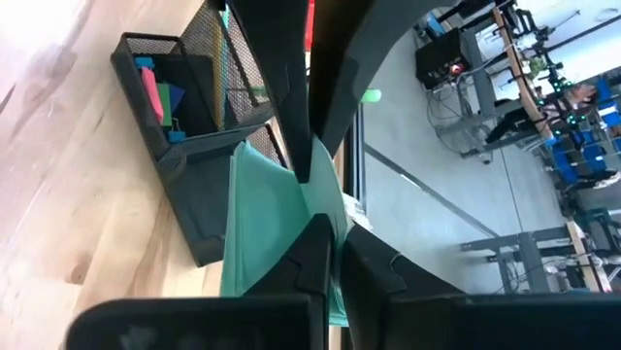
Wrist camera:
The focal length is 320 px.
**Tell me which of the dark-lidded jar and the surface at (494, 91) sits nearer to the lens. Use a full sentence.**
I'd need a view that shows the dark-lidded jar, and this one doesn't.

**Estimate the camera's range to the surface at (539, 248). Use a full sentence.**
The surface at (539, 248) lies at roughly 97.7 in from the camera.

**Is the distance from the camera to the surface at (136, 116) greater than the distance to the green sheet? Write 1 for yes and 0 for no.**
1

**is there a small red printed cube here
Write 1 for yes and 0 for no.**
0

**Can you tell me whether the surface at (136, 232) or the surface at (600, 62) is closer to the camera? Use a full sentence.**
Comparing the surface at (136, 232) and the surface at (600, 62), the smaller distance from the camera belongs to the surface at (136, 232).

